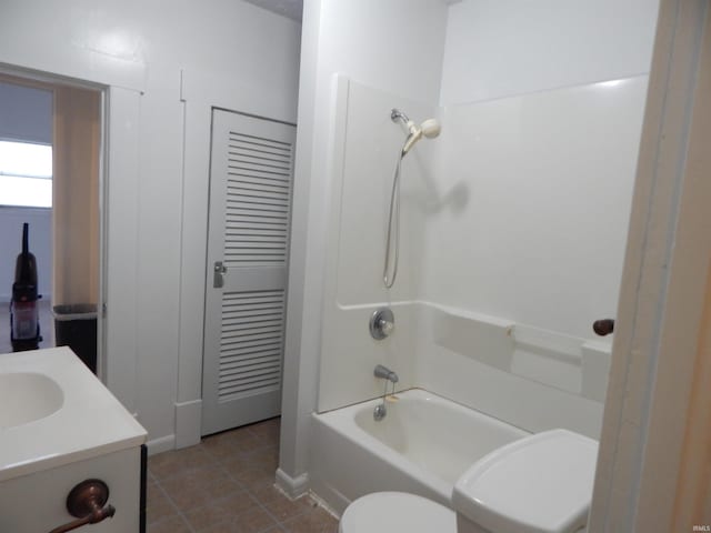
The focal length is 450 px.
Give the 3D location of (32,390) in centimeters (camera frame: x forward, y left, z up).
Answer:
(119, 85, -33)

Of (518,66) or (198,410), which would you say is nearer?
(518,66)

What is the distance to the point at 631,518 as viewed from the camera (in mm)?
475

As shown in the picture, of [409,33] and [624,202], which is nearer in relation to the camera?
[624,202]

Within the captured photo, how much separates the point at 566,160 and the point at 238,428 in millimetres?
2308

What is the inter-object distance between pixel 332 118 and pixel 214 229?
0.95 meters

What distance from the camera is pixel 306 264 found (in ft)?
6.64

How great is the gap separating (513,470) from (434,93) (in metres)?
1.89

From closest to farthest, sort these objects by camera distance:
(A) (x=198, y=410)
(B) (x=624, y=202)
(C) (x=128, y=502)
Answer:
(C) (x=128, y=502)
(B) (x=624, y=202)
(A) (x=198, y=410)

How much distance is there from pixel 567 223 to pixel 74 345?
3016 millimetres

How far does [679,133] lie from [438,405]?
204 centimetres

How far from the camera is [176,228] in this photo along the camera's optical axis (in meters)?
2.32

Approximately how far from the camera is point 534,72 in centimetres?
202

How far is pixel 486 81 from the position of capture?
2.19 metres

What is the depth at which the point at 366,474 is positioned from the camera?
183 centimetres

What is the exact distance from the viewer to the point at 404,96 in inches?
87.7

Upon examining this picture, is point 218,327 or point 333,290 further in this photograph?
point 218,327

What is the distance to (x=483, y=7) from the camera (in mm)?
2193

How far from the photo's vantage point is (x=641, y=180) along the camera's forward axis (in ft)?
1.54

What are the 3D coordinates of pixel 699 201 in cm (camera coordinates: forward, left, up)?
(43, -32, 6)

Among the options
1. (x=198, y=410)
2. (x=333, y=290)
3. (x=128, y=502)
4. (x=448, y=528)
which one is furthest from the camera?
(x=198, y=410)

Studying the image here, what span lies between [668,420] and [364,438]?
5.20 feet

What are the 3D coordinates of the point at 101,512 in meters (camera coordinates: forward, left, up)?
(0.83, 0.47, -0.45)
